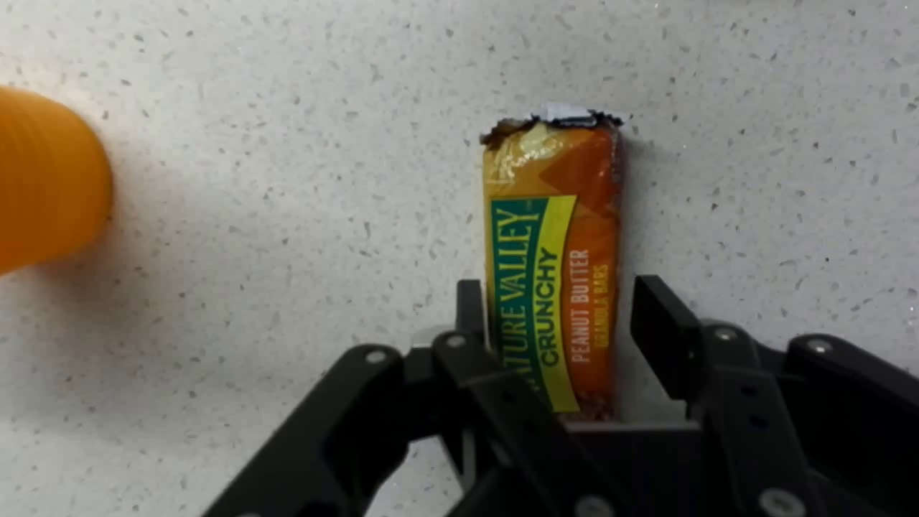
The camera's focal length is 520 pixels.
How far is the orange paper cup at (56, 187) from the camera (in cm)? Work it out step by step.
Actual size ≈ 5.2 cm
Endpoints: (56, 102), (56, 259)
Size in pixels = 259 - 102 = 157 px
Depth = focal length · actual size / size in pixels = 520 · 5.2 / 157 = 17.2 cm
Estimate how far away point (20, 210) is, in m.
0.148
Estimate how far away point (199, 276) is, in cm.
18.9
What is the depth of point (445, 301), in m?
0.184
